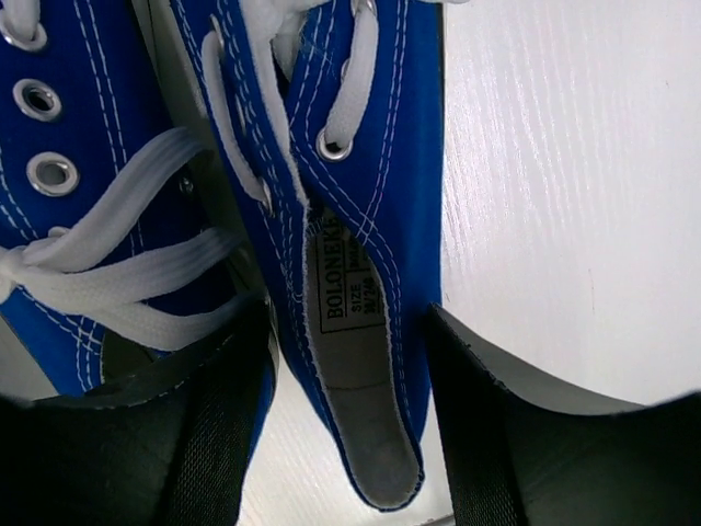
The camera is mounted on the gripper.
### Taking depth into account, what's the distance between the surface at (573, 147) and the surface at (227, 326)? Round it. Answer in a sentence.
Measured point to point, the surface at (573, 147) and the surface at (227, 326) are 6 inches apart.

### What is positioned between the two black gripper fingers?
The heel end of a blue shoe

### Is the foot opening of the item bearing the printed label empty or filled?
Empty

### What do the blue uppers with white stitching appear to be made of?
Canvas fabric

